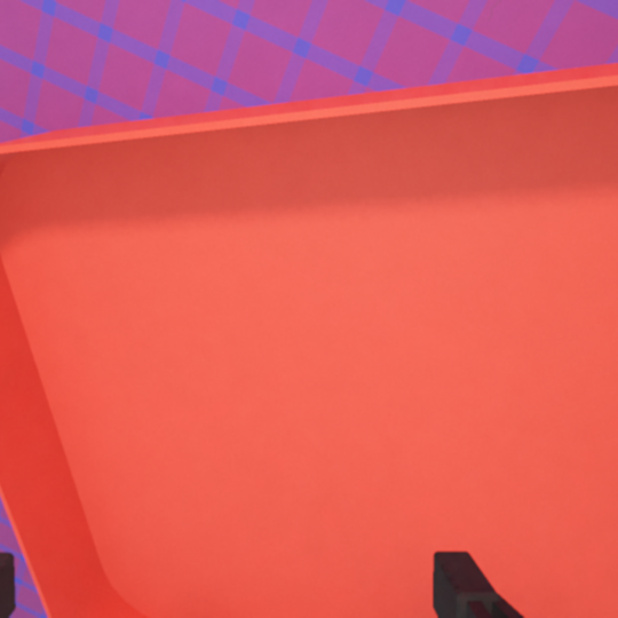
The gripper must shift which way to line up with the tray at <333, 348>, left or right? right
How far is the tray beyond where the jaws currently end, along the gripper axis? about 4.2 inches
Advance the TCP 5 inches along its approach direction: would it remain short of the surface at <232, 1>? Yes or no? no
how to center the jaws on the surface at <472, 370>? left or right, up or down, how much right 3.3 inches / up 1.0 inches
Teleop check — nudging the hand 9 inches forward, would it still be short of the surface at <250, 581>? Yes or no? no
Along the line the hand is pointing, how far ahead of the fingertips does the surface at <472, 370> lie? about 3.8 inches
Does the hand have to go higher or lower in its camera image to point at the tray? up
